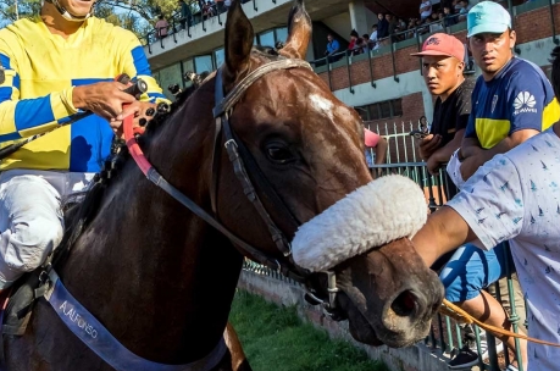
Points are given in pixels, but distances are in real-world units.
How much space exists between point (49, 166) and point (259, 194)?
1.56m

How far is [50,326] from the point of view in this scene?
288 cm

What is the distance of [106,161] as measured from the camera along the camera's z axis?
305cm

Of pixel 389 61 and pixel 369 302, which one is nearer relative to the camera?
pixel 369 302

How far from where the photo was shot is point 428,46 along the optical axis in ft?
17.2

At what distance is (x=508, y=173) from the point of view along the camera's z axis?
7.60ft

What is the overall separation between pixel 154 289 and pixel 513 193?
1250 mm

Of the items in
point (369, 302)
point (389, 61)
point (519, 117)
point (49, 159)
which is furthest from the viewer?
point (389, 61)

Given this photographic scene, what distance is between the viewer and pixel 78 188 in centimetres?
347

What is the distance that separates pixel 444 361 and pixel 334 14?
27879mm

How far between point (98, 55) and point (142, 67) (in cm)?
26

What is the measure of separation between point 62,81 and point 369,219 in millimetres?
1999

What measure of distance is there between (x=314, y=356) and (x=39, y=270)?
4.52 m

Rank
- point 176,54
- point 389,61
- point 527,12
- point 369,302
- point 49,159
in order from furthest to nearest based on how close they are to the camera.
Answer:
point 176,54 > point 389,61 > point 527,12 > point 49,159 > point 369,302

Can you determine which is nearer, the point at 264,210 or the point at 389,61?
the point at 264,210

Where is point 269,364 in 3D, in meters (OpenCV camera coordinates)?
(-0.11, 1.77, 7.38)

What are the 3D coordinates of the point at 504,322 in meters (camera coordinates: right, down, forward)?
(1.32, 0.81, 4.44)

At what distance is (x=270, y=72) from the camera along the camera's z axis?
231 cm

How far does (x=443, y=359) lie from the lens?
521cm

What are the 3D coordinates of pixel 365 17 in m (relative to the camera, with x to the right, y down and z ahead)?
(3.27, -6.43, 29.10)

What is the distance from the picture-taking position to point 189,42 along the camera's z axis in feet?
119

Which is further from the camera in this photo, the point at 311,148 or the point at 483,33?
the point at 483,33

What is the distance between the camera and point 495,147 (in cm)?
424
